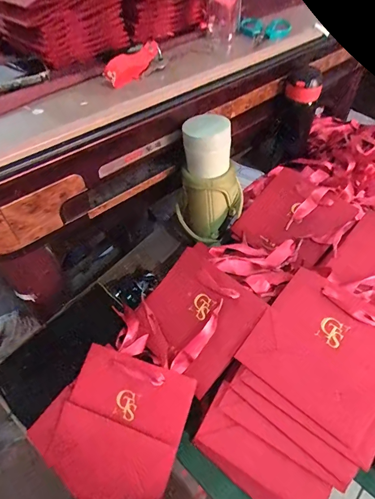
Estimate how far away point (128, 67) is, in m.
0.45
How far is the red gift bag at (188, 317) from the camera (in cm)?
42.7
